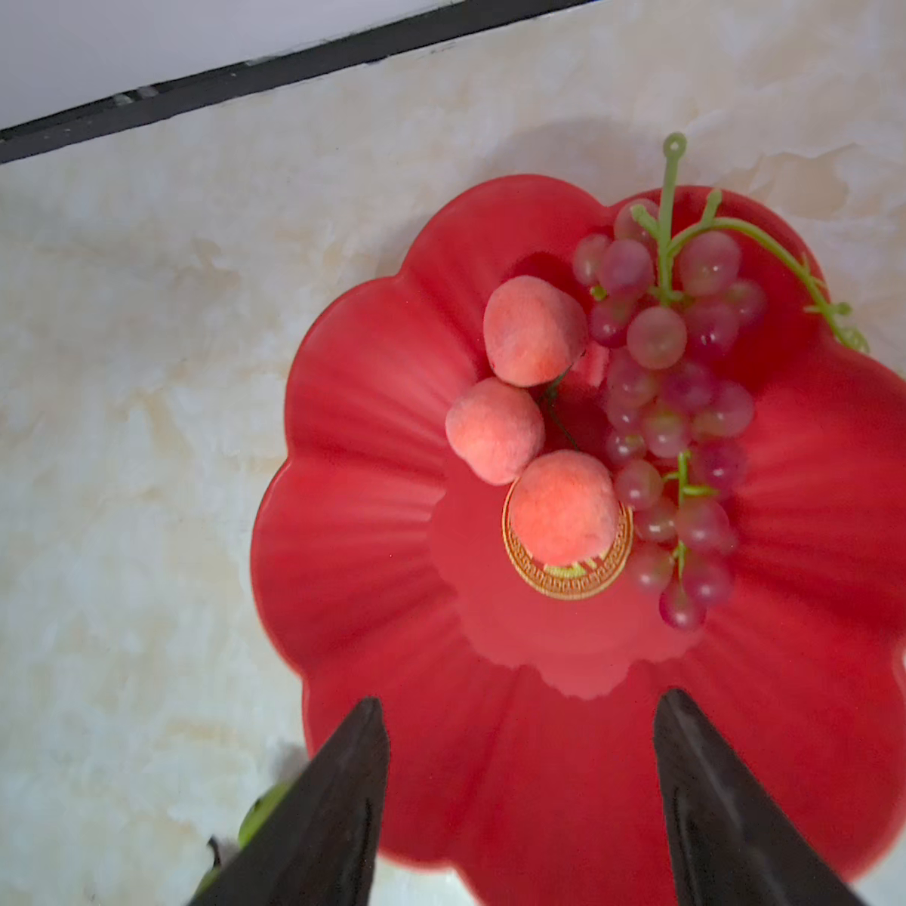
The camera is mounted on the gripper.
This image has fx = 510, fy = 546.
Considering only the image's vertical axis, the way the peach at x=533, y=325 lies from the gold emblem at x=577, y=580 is up.
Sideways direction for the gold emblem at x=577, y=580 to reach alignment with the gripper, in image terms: left.
